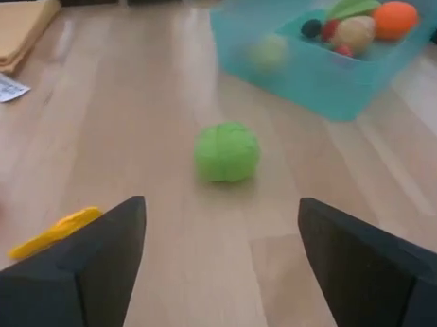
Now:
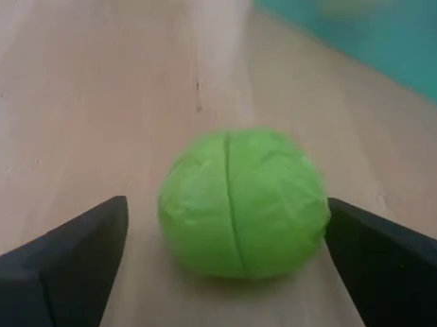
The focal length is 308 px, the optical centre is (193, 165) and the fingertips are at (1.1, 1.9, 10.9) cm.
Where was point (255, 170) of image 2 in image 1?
[227, 135]
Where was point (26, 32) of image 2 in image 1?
[97, 94]
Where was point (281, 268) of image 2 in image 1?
[240, 176]
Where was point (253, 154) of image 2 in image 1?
[227, 130]
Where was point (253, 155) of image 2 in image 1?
[226, 130]
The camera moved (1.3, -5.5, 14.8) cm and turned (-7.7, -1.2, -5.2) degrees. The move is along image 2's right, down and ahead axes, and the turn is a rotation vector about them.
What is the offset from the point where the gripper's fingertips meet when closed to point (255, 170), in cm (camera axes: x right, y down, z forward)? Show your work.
Match in image 1: (227, 135)
Lens distortion: small
With the camera's turn undone = (227, 135) rotated by (7.7, 1.2, 5.2) degrees = (239, 96)
Shift in y = 96 − 170 = -74 px
Pixels from centre = 96 − 165 = -69 px
Depth = (focal length × move down − pixels from centre × move ahead) / shift = (308 × (-5.5) − (-69) × 14.8) / (-74) = (-1694 − (-1021.2)) / (-74) = -672.8 / (-74) = 9.1 cm
Right of the camera = (x − centre x) × depth / focal length = (255 − 193) × 9.1 / 308 = 1.8 cm
Down from the camera = (y − centre y) × depth / focal length = (170 − 165) × 9.1 / 308 = 0.1 cm
Offset = (right, down, depth) − fingertips = (1.8, 0.1, 9.1) − (1.1, 1.9, 10.9) = (0.7, -1.8, -1.8) cm
Between the fingers? no
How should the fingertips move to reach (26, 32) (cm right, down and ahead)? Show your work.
Match in image 1: (97, 94)
Lens distortion: small
With the camera's turn undone = (97, 94) rotated by (7.7, 1.2, 5.2) degrees = (109, 41)
Shift in x = 109 − 26 = 83 px
Pixels from centre = 109 − 193 = -84 px
Depth = (focal length × move right − pixels from centre × move ahead) / shift = (308 × 1.3 − (-84) × 14.8) / 83 = (400.4 − (-1243.2)) / 83 = 1643.6 / 83 = 19.8 cm
Right of the camera ≈ -10.8 cm
Down from the camera ≈ -8.7 cm
Offset = (right, down, depth) − fingertips = (-10.8, -8.7, 19.8) − (1.1, 1.9, 10.9) = (-11.9, -10.6, 8.9) cm
Between the fingers? no
